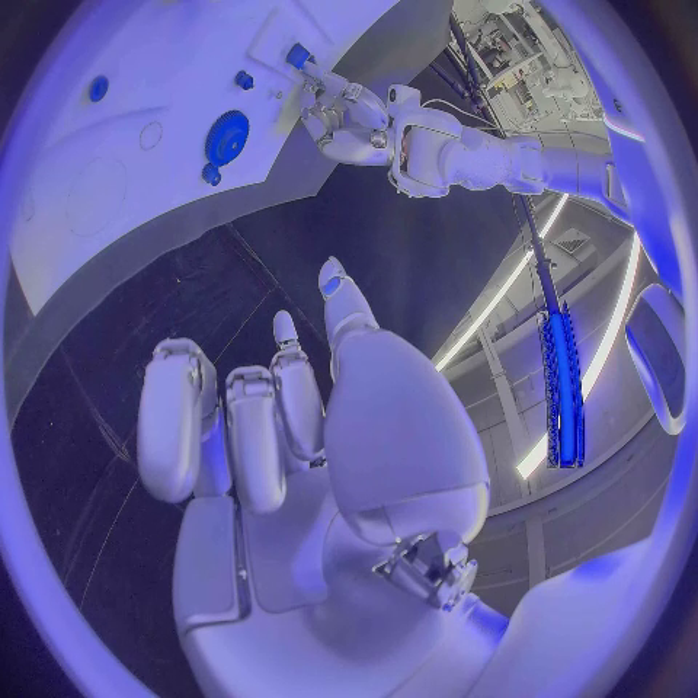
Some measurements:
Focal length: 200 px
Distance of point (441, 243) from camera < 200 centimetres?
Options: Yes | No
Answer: Yes
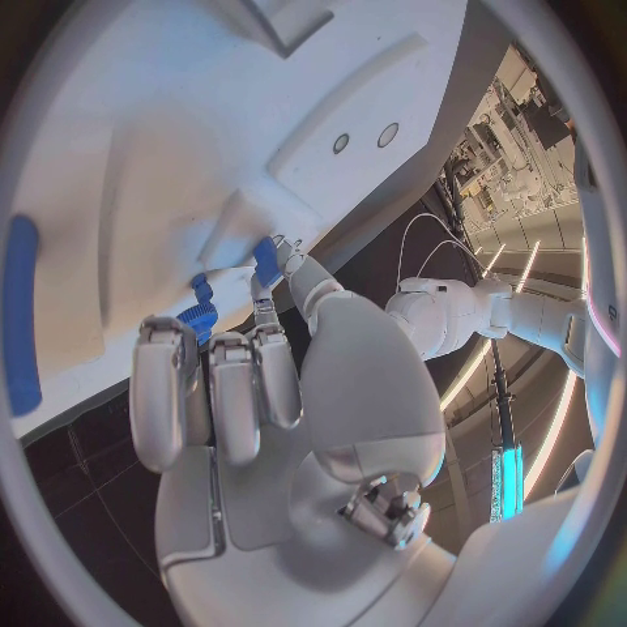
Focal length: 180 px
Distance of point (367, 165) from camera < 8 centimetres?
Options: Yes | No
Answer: No
